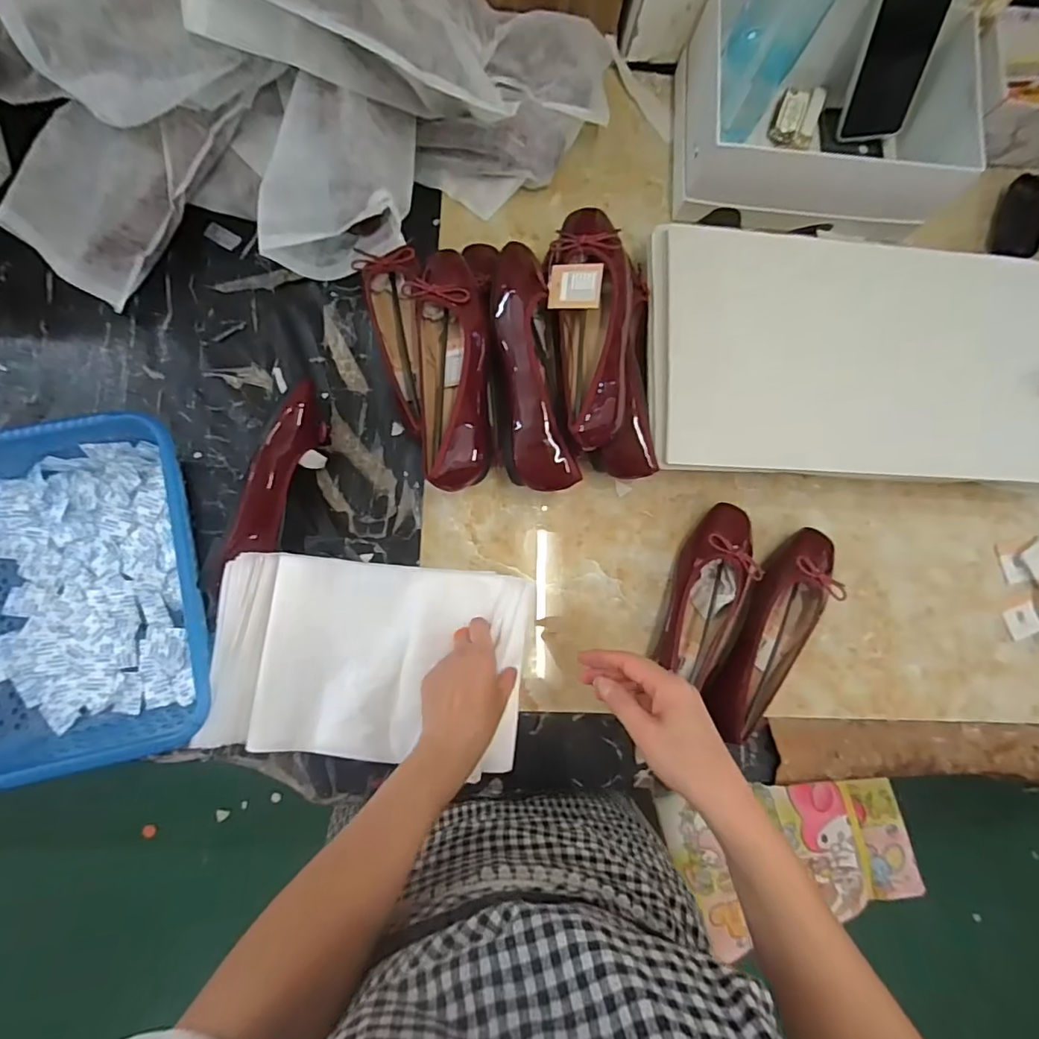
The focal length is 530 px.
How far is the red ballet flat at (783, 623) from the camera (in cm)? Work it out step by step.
Edge pixels: (831, 540), (711, 716)
True size ≈ 23.6 cm
Apparent size = √((831 − 711)² + (716 − 540)²) = 213 px
Depth = focal length × true size / apparent size = 530 × 23.6 / 213 = 58.7 cm
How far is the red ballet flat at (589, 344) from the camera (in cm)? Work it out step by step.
Edge pixels: (583, 208), (604, 446)
True size ≈ 24.5 cm
Apparent size = √((604 − 583)² + (446 − 208)²) = 239 px
Depth = focal length × true size / apparent size = 530 × 24.5 / 239 = 54.3 cm
